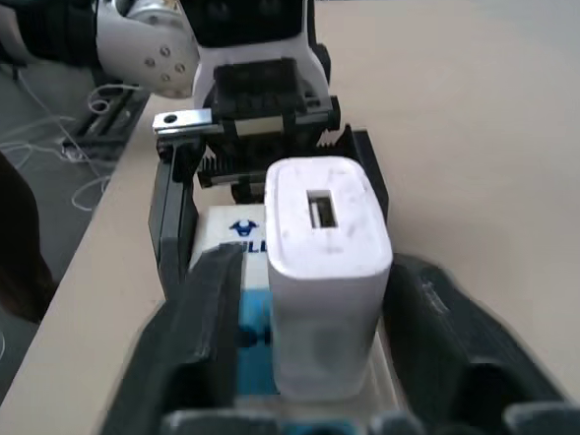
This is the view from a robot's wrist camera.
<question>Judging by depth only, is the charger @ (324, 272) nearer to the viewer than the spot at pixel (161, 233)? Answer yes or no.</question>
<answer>Yes.</answer>
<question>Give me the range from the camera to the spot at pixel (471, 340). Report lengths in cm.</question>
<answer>6.3 cm.</answer>
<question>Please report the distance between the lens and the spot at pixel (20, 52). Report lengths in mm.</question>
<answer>228 mm.</answer>
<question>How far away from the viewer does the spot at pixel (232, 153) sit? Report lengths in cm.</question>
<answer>16.6 cm.</answer>
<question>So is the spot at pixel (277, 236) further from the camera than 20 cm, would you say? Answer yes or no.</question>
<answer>No.</answer>
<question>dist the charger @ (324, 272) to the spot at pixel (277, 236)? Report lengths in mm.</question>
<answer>13 mm.</answer>
